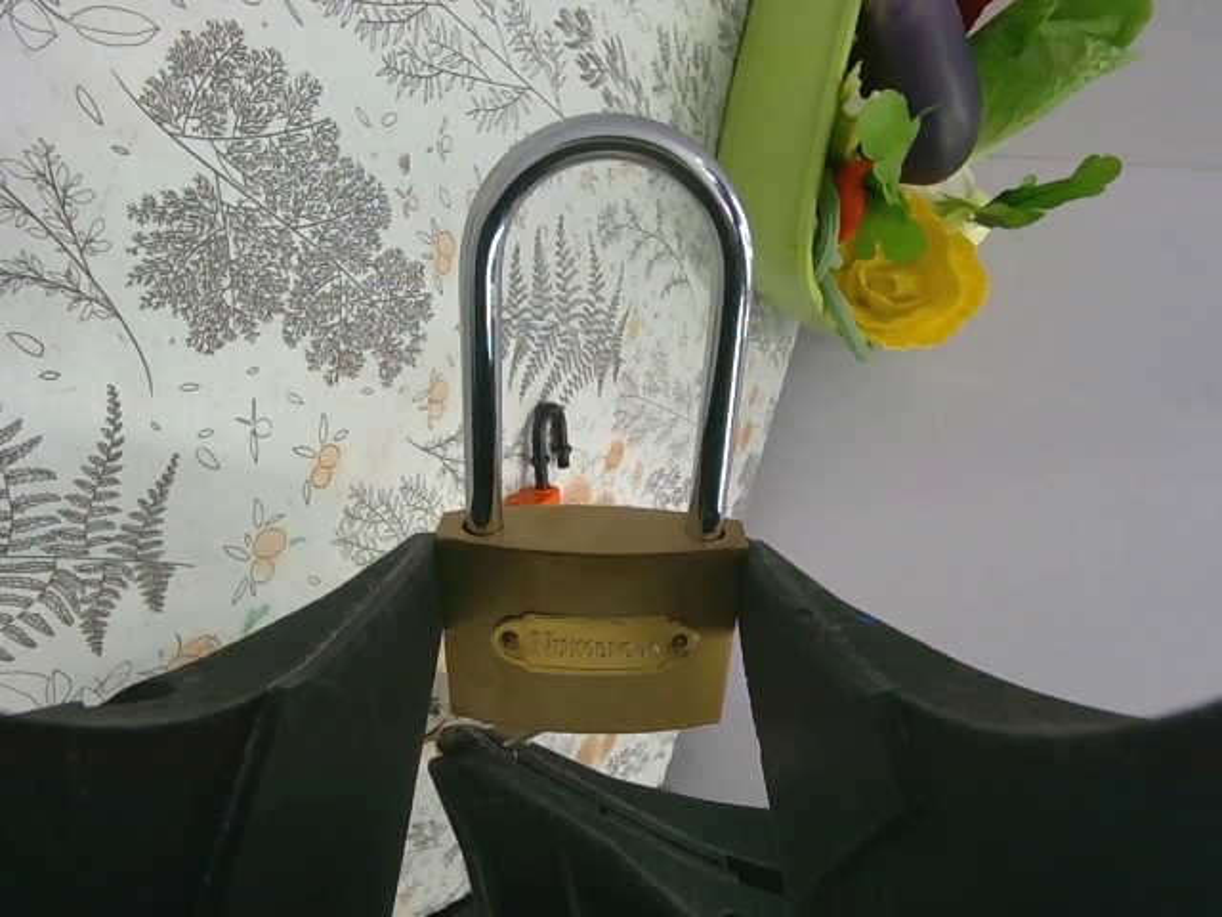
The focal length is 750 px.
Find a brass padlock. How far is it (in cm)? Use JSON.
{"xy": [587, 612], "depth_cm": 13.9}
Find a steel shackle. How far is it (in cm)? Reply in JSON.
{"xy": [631, 138], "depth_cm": 10.5}
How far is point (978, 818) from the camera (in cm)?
5.6
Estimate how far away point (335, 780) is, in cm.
8.9
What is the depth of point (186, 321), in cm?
21.3
